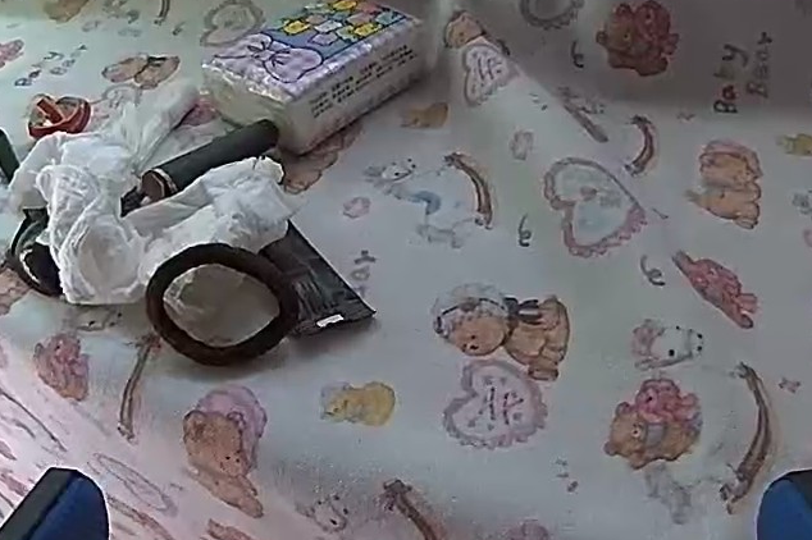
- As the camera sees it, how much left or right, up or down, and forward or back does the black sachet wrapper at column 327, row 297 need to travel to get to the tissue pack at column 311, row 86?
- left 1.2 cm; up 6.9 cm; forward 4.2 cm
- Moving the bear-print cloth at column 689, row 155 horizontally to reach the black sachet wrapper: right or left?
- left
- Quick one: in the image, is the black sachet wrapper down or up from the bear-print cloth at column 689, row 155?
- down
